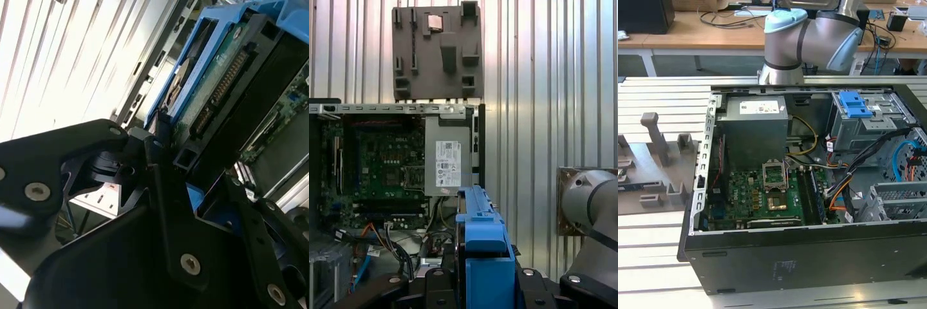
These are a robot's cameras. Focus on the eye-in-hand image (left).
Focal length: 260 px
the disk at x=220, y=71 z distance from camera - 11.5 cm
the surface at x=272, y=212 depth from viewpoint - 11.8 cm
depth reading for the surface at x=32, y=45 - 55.0 cm
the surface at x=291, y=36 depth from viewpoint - 9.6 cm
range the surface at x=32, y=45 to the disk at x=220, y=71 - 55.7 cm
